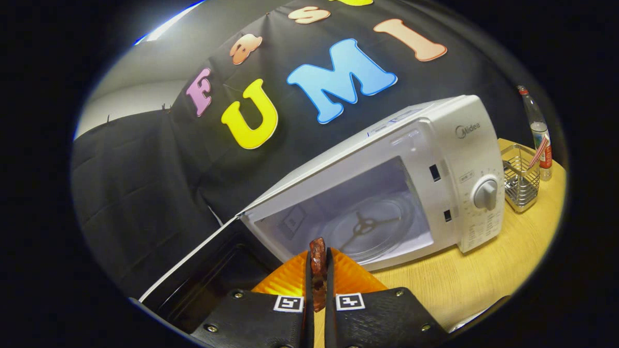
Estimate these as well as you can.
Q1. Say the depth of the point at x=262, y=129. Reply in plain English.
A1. It's roughly 68.9 cm from the lens.

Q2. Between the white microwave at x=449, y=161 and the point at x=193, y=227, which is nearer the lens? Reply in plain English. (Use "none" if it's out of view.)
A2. The closer one is the white microwave at x=449, y=161.

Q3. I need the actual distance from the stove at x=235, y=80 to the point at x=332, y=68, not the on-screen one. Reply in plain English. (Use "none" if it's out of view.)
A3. none

